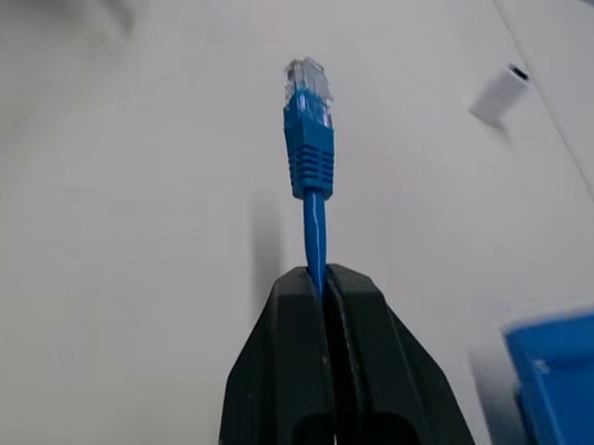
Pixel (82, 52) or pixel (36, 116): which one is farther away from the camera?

pixel (82, 52)

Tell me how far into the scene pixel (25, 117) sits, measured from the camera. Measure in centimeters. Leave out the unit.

15.5

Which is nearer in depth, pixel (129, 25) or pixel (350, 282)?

pixel (350, 282)

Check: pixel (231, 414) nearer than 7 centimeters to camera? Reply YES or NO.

YES.

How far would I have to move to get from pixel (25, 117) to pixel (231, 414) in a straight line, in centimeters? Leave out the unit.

14.6

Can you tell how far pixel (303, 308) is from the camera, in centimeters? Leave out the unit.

7.2

